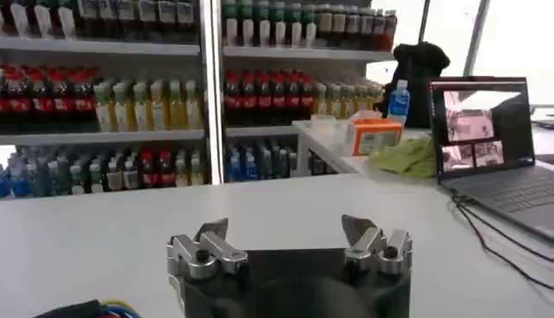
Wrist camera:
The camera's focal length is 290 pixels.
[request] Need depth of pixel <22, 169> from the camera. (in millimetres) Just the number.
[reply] 1198
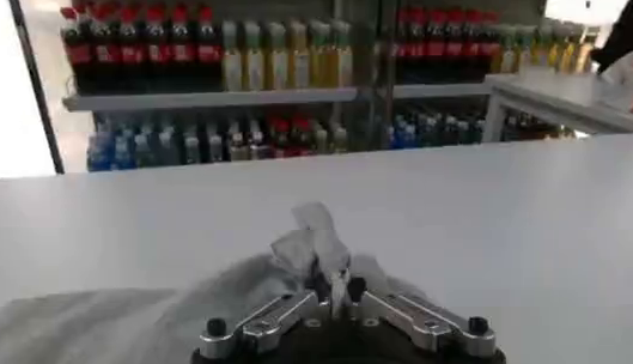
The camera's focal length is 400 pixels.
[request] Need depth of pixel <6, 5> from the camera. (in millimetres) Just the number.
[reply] 1541
